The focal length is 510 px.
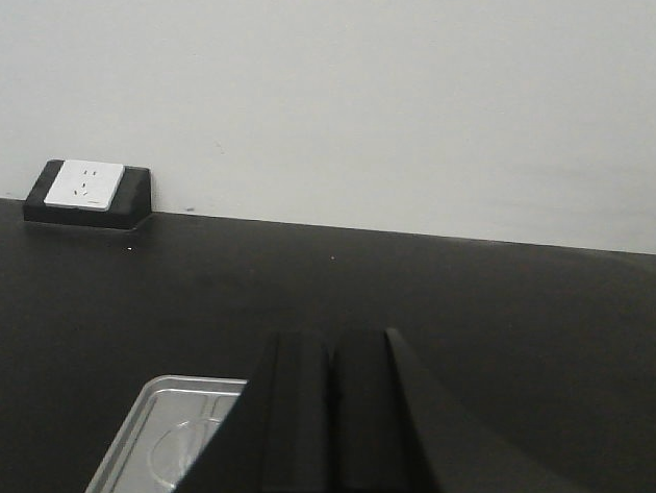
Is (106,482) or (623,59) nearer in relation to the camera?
(106,482)

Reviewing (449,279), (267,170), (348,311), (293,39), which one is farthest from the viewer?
(267,170)

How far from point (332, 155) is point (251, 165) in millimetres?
125

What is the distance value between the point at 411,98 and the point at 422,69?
0.138ft

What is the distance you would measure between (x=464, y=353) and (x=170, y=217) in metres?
0.492

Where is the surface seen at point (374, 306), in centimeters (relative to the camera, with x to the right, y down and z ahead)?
(5.1, 6.7, 57.4)

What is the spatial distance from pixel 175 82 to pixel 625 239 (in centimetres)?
73.0

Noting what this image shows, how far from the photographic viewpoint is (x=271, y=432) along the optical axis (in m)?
0.080

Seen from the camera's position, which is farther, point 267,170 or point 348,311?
point 267,170

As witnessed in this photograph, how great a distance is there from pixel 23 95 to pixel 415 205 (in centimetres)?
60.1

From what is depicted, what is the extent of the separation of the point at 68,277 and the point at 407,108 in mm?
498

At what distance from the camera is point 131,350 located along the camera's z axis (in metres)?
0.456

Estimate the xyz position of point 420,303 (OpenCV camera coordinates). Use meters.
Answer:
(0.105, 0.066, 0.593)

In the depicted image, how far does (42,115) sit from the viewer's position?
2.483 feet

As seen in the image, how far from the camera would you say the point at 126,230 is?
722 millimetres

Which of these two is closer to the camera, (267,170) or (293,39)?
(293,39)

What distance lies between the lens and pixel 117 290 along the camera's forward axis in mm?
557

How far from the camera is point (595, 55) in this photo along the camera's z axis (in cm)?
72.1

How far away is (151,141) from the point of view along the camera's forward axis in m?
0.770

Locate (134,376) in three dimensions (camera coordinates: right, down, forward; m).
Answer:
(-0.156, 0.105, 0.423)

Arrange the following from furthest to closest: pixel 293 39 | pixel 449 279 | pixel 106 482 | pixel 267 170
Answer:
pixel 267 170 → pixel 293 39 → pixel 449 279 → pixel 106 482

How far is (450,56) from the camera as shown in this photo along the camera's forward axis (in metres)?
0.724

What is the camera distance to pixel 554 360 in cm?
50.9
